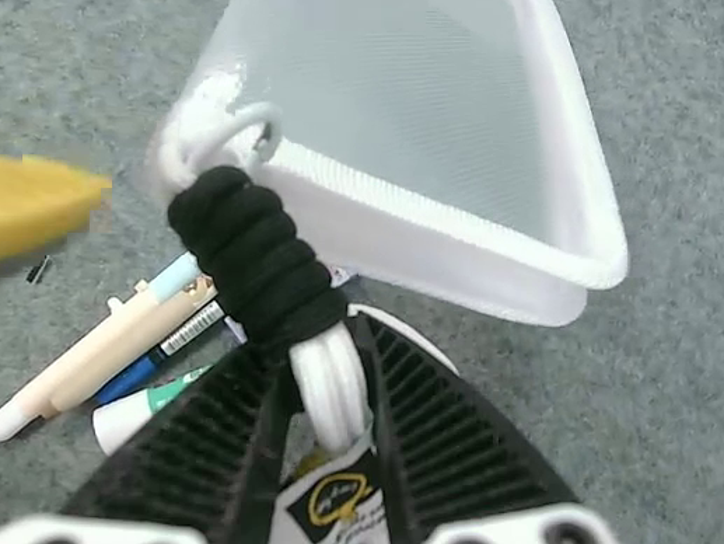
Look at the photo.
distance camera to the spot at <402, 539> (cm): 9
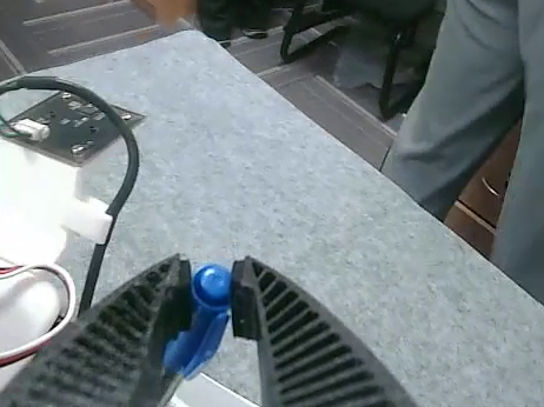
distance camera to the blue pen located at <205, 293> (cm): 13
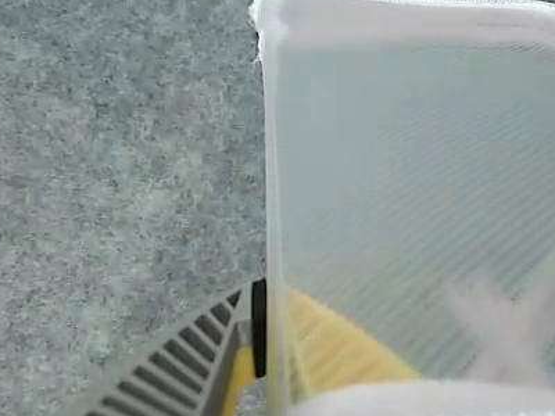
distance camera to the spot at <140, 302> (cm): 20
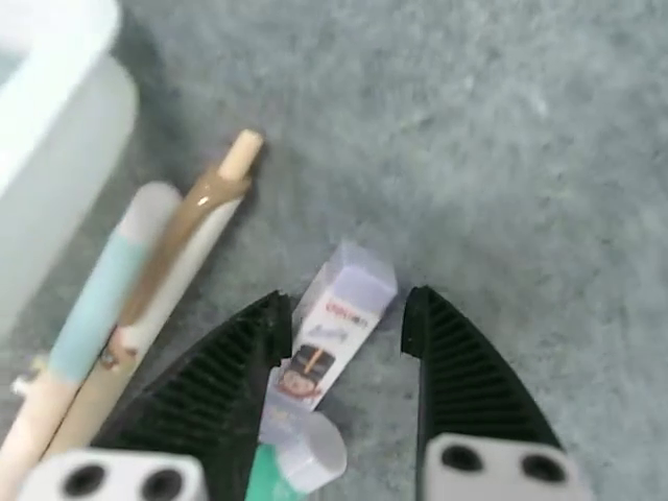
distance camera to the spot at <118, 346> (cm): 13
